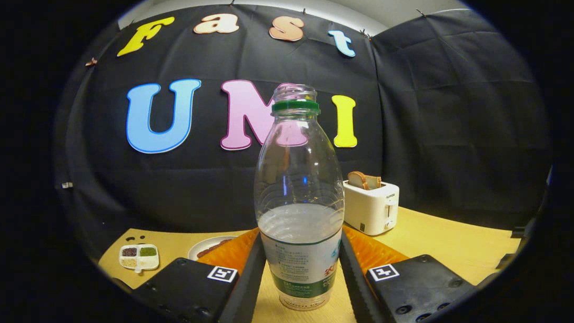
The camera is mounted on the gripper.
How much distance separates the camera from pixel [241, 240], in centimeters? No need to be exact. It's 12 centimeters away.
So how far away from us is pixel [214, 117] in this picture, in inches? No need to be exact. The depth is 22 inches.
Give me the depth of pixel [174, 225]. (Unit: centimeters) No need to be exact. 50 centimeters, roughly.
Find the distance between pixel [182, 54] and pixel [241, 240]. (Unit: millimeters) About 788 millimeters.
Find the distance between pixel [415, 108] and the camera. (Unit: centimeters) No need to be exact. The depth is 77 centimeters.
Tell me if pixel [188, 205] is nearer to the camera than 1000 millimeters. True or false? True
